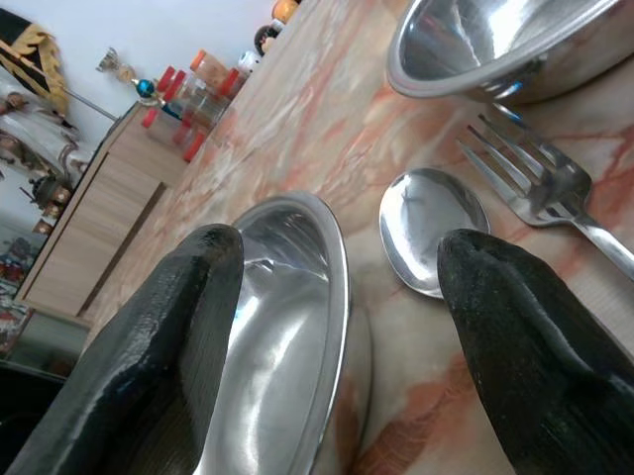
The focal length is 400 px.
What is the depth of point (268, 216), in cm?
18.9
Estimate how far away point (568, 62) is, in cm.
11.2
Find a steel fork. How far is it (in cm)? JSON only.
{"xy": [540, 194], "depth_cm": 12.8}
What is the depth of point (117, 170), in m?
1.090
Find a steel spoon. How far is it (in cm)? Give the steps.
Position in the image: (431, 230)
Edge pixels: (394, 271), (459, 182)
Span in pixels = √((459 - 394)² + (271 - 182)²) = 110 px
Physical span ≈ 4.2 cm
Depth = focal length · physical span / span in pixels = 400 · 4.2 / 110 = 15.3 cm
